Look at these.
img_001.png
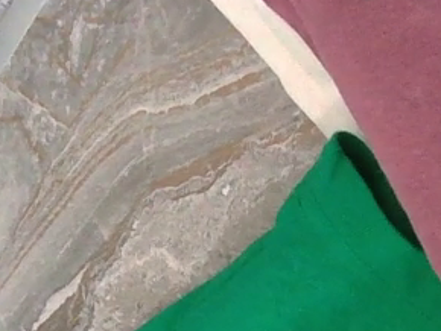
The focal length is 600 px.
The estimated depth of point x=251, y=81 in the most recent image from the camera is 0.202 m.
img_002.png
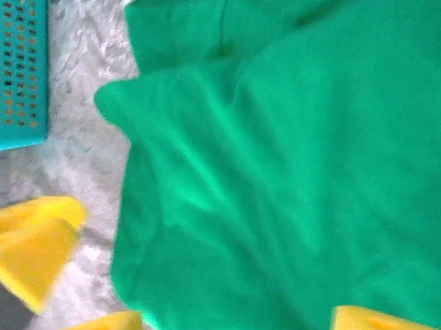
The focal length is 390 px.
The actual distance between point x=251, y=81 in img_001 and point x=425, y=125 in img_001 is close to 0.087 m.
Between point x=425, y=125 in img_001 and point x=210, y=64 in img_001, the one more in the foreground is point x=425, y=125 in img_001.
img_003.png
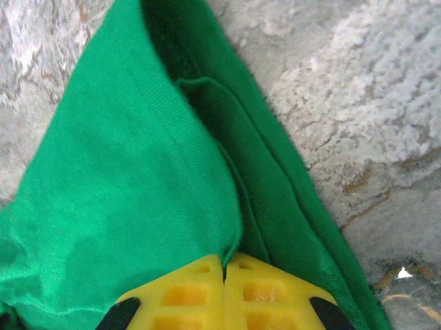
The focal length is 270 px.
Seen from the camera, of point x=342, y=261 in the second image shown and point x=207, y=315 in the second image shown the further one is point x=207, y=315 in the second image shown.
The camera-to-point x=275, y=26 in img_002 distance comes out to 0.201 m.
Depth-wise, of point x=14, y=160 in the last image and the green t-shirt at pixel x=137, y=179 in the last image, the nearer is the green t-shirt at pixel x=137, y=179 in the last image.
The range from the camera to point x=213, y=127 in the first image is 0.213 m.
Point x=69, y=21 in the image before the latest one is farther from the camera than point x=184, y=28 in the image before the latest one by 0.164 m.
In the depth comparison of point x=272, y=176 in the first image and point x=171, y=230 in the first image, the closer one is point x=272, y=176 in the first image.
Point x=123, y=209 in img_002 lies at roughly 0.292 m from the camera.
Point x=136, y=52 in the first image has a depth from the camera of 0.238 m.
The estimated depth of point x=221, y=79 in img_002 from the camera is 0.201 m.
